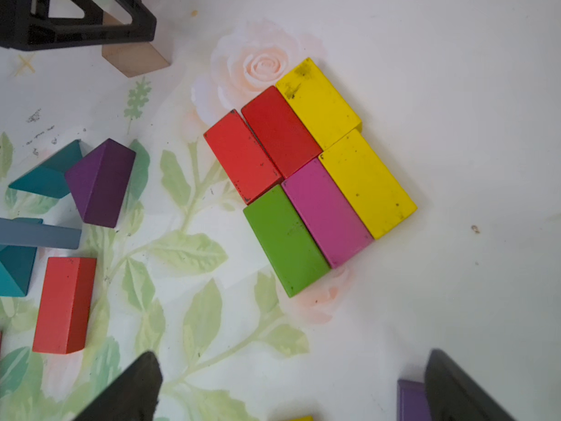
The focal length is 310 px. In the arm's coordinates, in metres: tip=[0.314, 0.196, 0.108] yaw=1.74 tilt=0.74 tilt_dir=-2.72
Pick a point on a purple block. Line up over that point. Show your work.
Purple block: at (340, 234)
Where the gripper would land: (330, 319)
Offset right in the picture ≈ 0.010 m
Offset up in the picture ≈ 0.047 m
Picture right, in the arm's axes = (cos(yaw), sin(yaw)) = (cos(1.74), sin(1.74)) = (-0.168, 0.986)
Picture up, in the arm's axes = (-sin(yaw), cos(yaw)) = (-0.986, -0.168)
Move = offset right × picture right + offset up × picture up = 0.010 × (-0.168, 0.986) + 0.047 × (-0.986, -0.168) = (-0.048, 0.002) m
Goal = tip + move = (0.314, 0.196) + (-0.048, 0.002) = (0.266, 0.198) m
Distance to move = √((-0.048)² + 0.002²) = 0.048 m
Lined up to begin with (within 0.02 m)? 0.048 ≥ 0.02, so no
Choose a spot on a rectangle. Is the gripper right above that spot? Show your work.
Rectangle: at (291, 251)
Where the gripper would land: (330, 319)
Offset right in the picture ≈ -0.020 m
Offset up in the picture ≈ 0.038 m
Picture right, in the arm's axes = (cos(yaw), sin(yaw)) = (cos(1.74), sin(1.74)) = (-0.168, 0.986)
Picture up, in the arm's axes = (-sin(yaw), cos(yaw)) = (-0.986, -0.168)
Move = offset right × picture right + offset up × picture up = -0.020 × (-0.168, 0.986) + 0.038 × (-0.986, -0.168) = (-0.034, -0.026) m
Goal = tip + move = (0.314, 0.196) + (-0.034, -0.026) = (0.280, 0.170) m
Distance to move = √((-0.034)² + (-0.026)²) = 0.043 m
Lined up (within 0.02 m)? 0.043 ≥ 0.02, so no
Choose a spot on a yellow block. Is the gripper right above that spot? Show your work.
Yellow block: at (383, 205)
Where the gripper would land: (330, 319)
Offset right in the picture ≈ 0.035 m
Offset up in the picture ≈ 0.062 m
Picture right, in the arm's axes = (cos(yaw), sin(yaw)) = (cos(1.74), sin(1.74)) = (-0.168, 0.986)
Picture up, in the arm's axes = (-sin(yaw), cos(yaw)) = (-0.986, -0.168)
Move = offset right × picture right + offset up × picture up = 0.035 × (-0.168, 0.986) + 0.062 × (-0.986, -0.168) = (-0.067, 0.024) m
Goal = tip + move = (0.314, 0.196) + (-0.067, 0.024) = (0.247, 0.220) m
Distance to move = √((-0.067)² + 0.024²) = 0.071 m
Lined up (within 0.02 m)? 0.071 ≥ 0.02, so no
